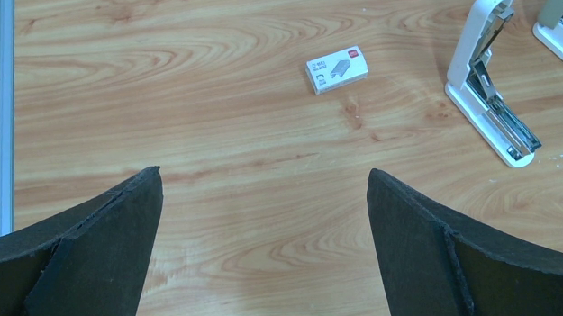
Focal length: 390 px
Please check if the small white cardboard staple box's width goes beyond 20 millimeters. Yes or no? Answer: Yes
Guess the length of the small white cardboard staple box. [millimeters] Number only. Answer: 56
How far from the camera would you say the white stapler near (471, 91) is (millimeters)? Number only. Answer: 360
